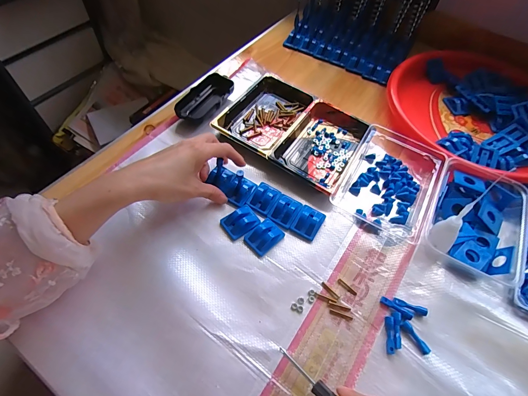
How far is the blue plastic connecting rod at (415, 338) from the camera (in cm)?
32.7
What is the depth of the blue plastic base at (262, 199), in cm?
40.6
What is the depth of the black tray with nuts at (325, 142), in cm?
46.2
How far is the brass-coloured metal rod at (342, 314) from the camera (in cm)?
34.2
